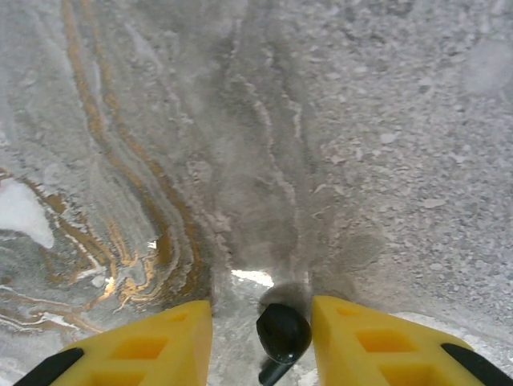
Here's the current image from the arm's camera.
Say how far the black earbud at pixel <283, 331> is from the spot at <457, 287>. Roughly is fine.
5 cm
Distance between the spot at <144, 97> and the spot at <337, 156> please
Roughly is fine.
5 cm
How far off is the spot at <182, 152> from the spot at <458, 199>? Roughly is fine.
7 cm
